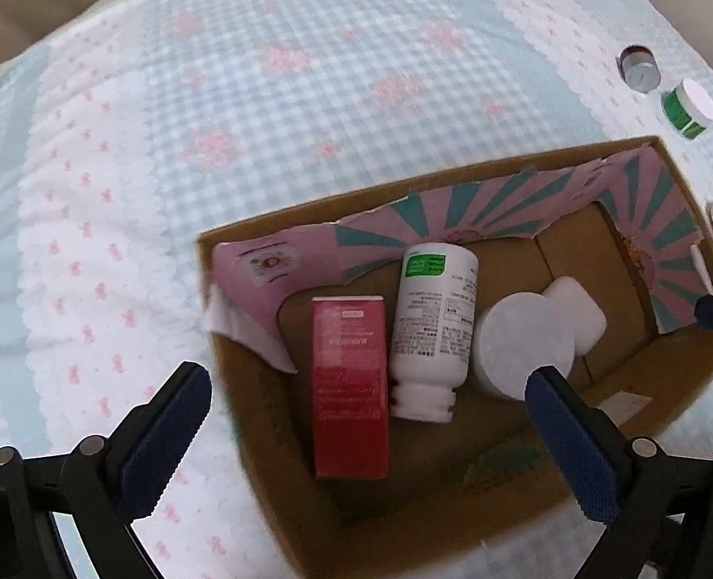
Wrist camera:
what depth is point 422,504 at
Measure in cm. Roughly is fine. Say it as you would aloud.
Eighteen centimetres
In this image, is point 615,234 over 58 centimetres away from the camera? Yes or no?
No
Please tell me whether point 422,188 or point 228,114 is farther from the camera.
Point 228,114
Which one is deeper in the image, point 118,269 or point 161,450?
Point 118,269
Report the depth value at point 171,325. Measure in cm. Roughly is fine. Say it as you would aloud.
Twenty-four centimetres
